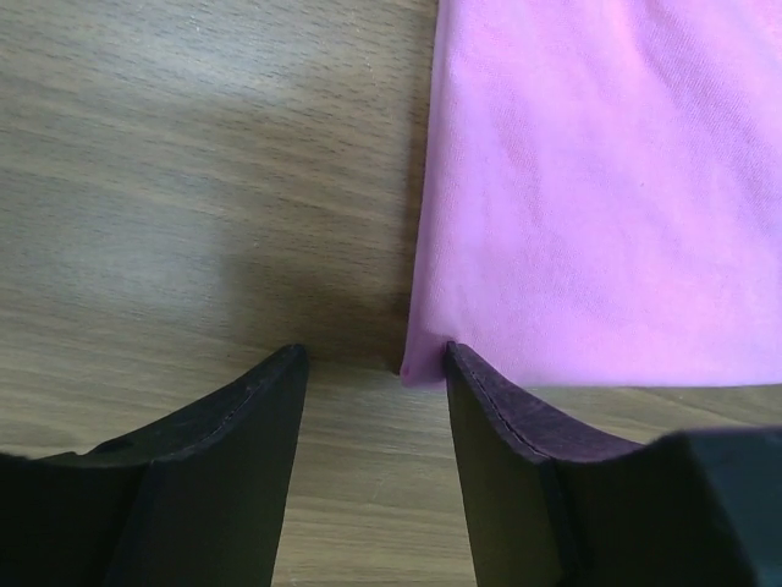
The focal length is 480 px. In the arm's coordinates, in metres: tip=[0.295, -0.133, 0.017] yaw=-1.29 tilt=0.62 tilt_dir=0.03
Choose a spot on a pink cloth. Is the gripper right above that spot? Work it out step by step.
Pink cloth: pixel (601, 237)
Going straight down, the gripper lands at: (372, 344)
Error right in the picture ≈ 0.074 m
Error up in the picture ≈ 0.034 m
Picture right, in the arm's axes = (cos(yaw), sin(yaw)) = (cos(-1.29), sin(-1.29)) = (0.277, -0.961)
Picture up, in the arm's axes = (-sin(yaw), cos(yaw)) = (0.961, 0.277)
Move = error right × picture right + error up × picture up = 0.074 × (0.277, -0.961) + 0.034 × (0.961, 0.277) = (0.053, -0.062) m
Goal = tip + move = (0.295, -0.133) + (0.053, -0.062) = (0.348, -0.195) m
Length of the move = √(0.053² + (-0.062)²) = 0.082 m
Lined up (within 0.02 m)? 0.082 ≥ 0.02, so no
